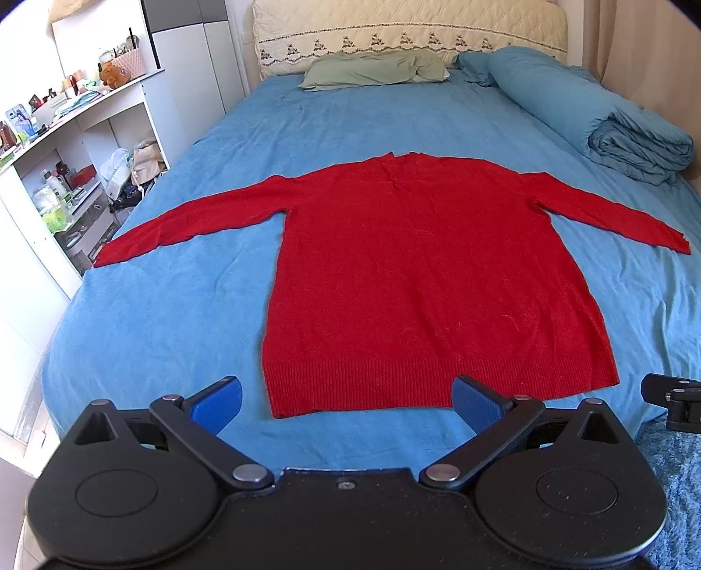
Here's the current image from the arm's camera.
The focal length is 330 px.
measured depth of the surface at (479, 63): 111.5 cm.
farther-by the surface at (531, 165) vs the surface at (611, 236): 17.1 cm.
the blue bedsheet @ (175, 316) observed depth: 35.4 cm.
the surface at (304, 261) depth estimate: 37.8 cm.
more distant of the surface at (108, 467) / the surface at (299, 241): The surface at (299, 241).
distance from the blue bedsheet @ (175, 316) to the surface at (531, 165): 75.9 cm.
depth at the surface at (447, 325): 30.5 cm.
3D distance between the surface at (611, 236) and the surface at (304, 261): 54.2 cm.
